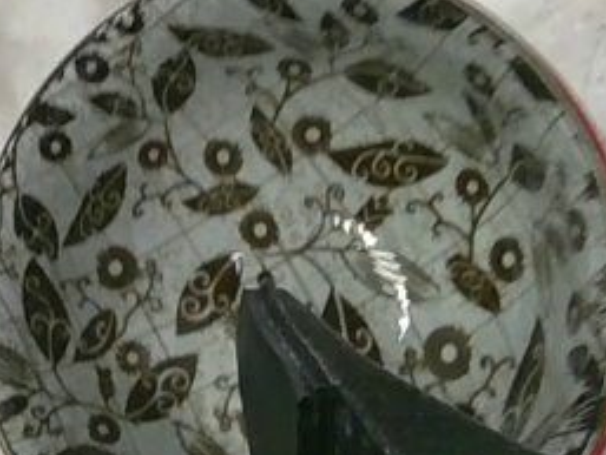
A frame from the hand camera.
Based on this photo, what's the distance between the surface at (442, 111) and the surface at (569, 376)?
5.7 centimeters
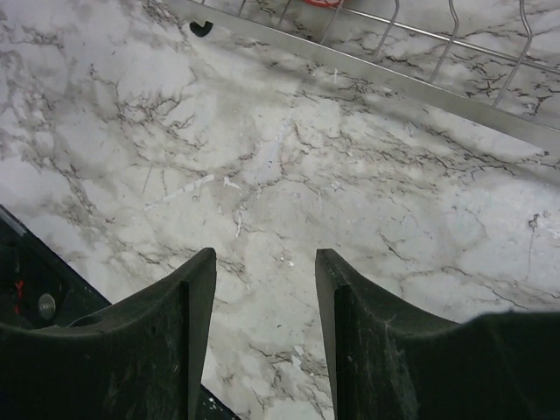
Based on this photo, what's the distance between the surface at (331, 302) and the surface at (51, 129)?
45.4 centimeters
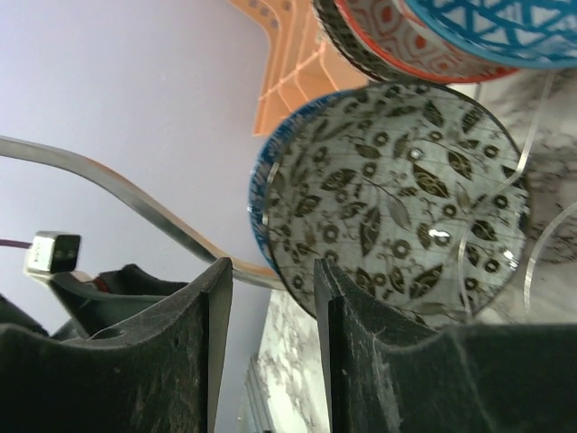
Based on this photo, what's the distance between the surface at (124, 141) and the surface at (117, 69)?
11.6 centimeters
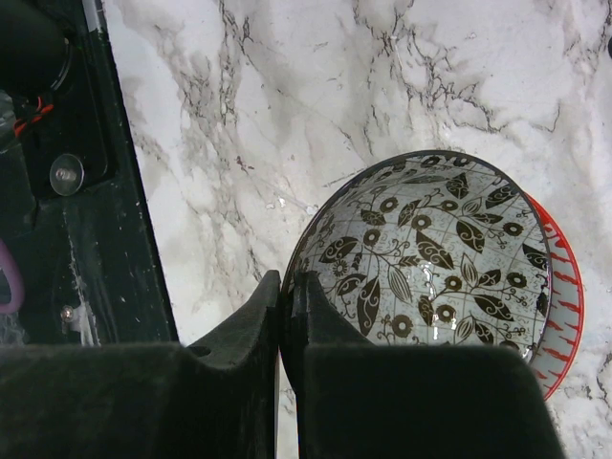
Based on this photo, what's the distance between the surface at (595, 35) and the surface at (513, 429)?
24.3 centimeters
